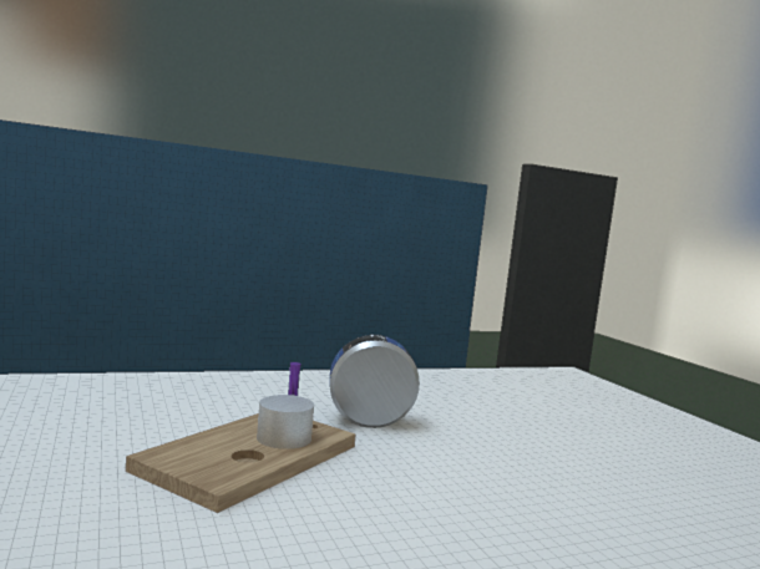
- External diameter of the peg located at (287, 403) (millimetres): 44
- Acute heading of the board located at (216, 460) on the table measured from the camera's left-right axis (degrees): 58
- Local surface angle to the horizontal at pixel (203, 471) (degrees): 0
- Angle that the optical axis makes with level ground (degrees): 7
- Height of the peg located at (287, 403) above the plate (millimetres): 30
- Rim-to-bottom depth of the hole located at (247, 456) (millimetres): 7
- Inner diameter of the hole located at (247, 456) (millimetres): 25
